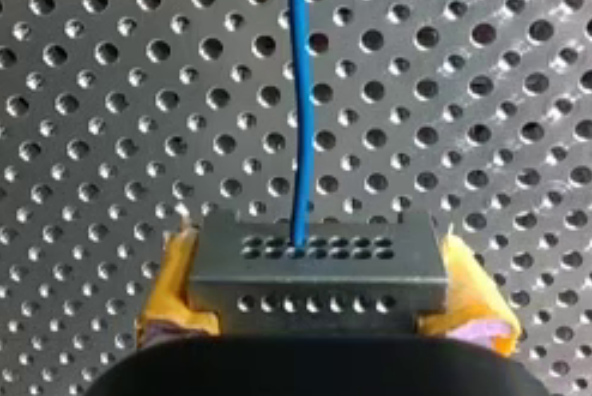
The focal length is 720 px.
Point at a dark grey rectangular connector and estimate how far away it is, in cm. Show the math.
Pixel: (355, 284)
Endpoints: (192, 272), (444, 272)
Apparent span = 444 - 192 = 252 px
Real span ≈ 4.0 cm
Distance from the camera = focal length * real span / apparent span = 720 * 4.0 / 252 = 11.4 cm
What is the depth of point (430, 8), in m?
0.259
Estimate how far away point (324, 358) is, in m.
0.080
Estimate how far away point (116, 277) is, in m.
0.324
